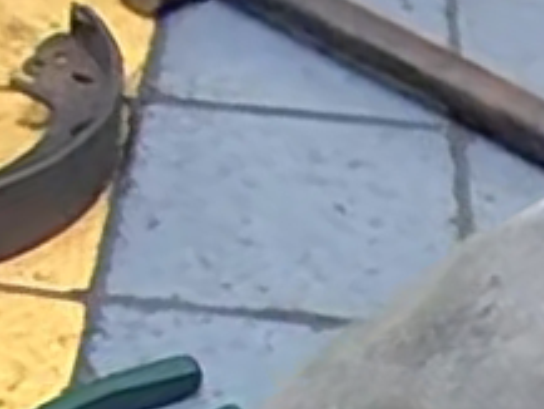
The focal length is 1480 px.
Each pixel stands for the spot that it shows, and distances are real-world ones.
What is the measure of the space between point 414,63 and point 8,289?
255 mm

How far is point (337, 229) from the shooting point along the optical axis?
650mm

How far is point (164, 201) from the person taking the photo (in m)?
0.652

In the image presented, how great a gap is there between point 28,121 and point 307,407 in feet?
1.655

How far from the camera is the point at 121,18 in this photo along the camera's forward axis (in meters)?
0.791

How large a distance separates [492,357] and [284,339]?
0.399 m

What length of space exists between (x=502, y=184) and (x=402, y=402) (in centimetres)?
50.0

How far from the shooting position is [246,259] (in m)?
0.626

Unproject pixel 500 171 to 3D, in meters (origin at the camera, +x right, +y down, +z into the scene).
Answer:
(0.103, -0.014, 0.689)

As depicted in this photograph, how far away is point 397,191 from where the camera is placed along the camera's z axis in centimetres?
67.4

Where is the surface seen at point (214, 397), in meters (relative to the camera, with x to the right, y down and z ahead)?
(-0.021, 0.072, 0.551)

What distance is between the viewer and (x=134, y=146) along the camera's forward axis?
0.680m

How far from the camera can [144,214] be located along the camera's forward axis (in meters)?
0.643

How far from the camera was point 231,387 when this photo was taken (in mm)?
556

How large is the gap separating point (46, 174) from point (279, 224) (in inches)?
4.25

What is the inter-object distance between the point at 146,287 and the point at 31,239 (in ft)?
0.179

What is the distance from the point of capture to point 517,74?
2.438 ft

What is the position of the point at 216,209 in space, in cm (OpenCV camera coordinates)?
(-2.4, 0.2, 65.1)
